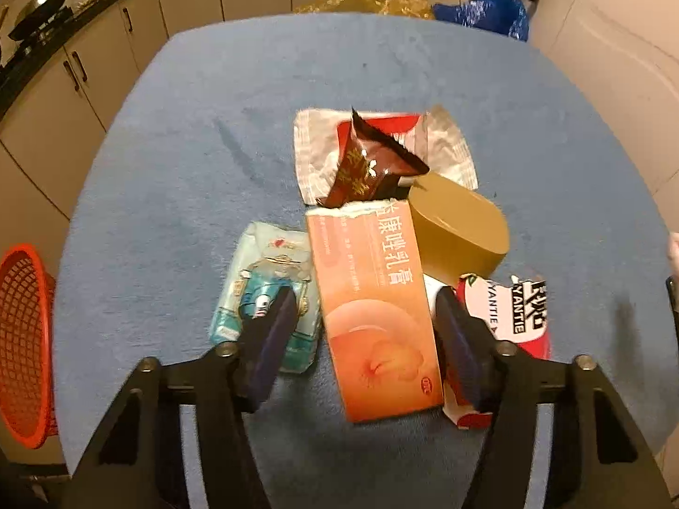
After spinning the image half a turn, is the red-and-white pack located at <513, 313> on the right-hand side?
no
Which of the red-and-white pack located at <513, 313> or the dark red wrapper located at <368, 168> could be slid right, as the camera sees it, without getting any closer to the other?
the red-and-white pack
